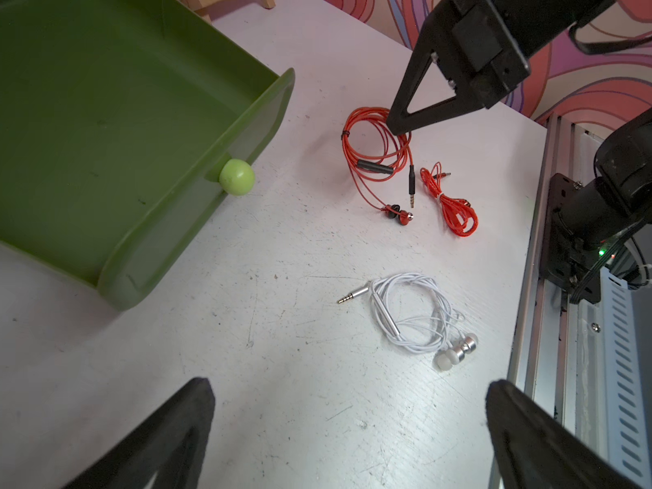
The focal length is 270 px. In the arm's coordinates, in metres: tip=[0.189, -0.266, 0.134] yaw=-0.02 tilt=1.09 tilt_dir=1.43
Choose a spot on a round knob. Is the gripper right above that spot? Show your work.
Round knob: pixel (236, 177)
Going straight down, the gripper lands at: (316, 419)
Offset right in the image ≈ -0.071 m
Offset up in the image ≈ 0.123 m
Image right, in the arm's axes = (cos(yaw), sin(yaw)) = (cos(-0.02), sin(-0.02)) = (1.000, -0.020)
Image up, in the arm's axes = (-sin(yaw), cos(yaw)) = (0.020, 1.000)
Move = offset right × image right + offset up × image up = -0.071 × (1.000, -0.020) + 0.123 × (0.020, 1.000) = (-0.069, 0.124) m
New position = tip + move = (0.189, -0.266) + (-0.069, 0.124) = (0.120, -0.142) m
Distance to move = √((-0.069)² + 0.124²) = 0.142 m
Lined up (within 0.02 m)? 0.142 ≥ 0.02, so no
